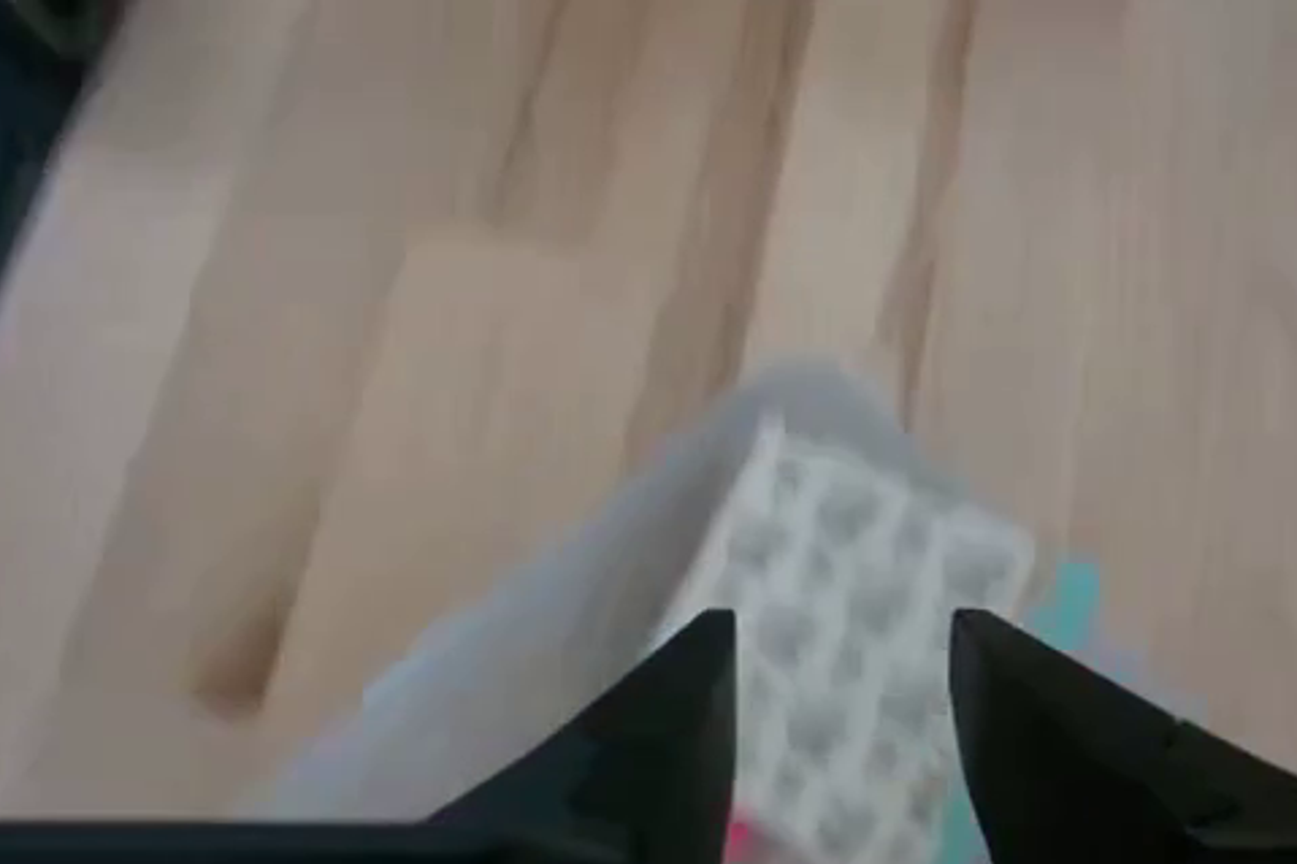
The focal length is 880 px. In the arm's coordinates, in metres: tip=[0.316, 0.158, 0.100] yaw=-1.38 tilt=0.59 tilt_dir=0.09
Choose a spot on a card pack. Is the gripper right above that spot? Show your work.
Card pack: at (848, 610)
Where the gripper would land: (787, 660)
Gap right in the image ≈ 0.012 m
Gap up in the image ≈ 0.011 m
Image right, in the arm's axes = (cos(yaw), sin(yaw)) = (cos(-1.38), sin(-1.38)) = (0.190, -0.982)
Image up, in the arm's axes = (-sin(yaw), cos(yaw)) = (0.982, 0.190)
Move = gap right × image right + gap up × image up = 0.012 × (0.190, -0.982) + 0.011 × (0.982, 0.190) = (0.013, -0.010) m
Goal = tip + move = (0.316, 0.158) + (0.013, -0.010) = (0.329, 0.148) m
Distance to move = √(0.013² + (-0.010)²) = 0.016 m
Lined up (within 0.02 m)? 0.016 < 0.02, so yes
